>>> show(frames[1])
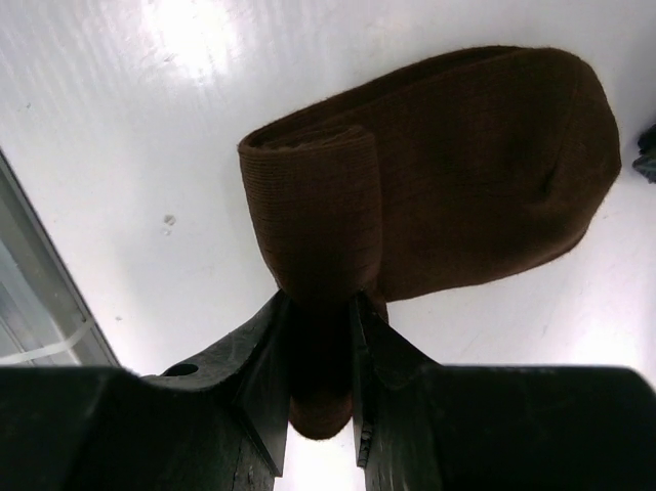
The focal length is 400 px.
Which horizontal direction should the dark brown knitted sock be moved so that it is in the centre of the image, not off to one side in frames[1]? Left
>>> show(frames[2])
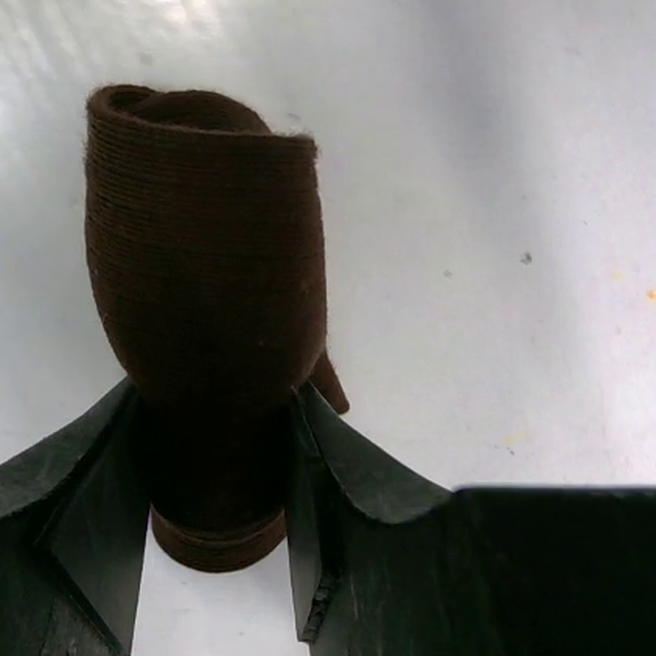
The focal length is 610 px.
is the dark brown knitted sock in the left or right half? Left
